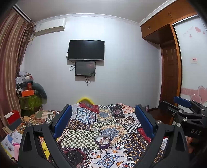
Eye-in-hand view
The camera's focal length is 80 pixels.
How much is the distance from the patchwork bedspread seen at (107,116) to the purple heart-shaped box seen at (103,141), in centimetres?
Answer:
Around 44.5 cm.
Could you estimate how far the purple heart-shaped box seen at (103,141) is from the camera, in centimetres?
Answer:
It's about 37.3 cm away.
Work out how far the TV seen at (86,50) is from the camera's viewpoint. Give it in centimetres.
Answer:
It's 142.9 cm away.
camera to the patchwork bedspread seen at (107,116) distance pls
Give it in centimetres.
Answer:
Its depth is about 81.5 cm.
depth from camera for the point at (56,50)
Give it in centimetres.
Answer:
It's roughly 137.2 cm from the lens.
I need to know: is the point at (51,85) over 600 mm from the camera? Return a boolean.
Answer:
True
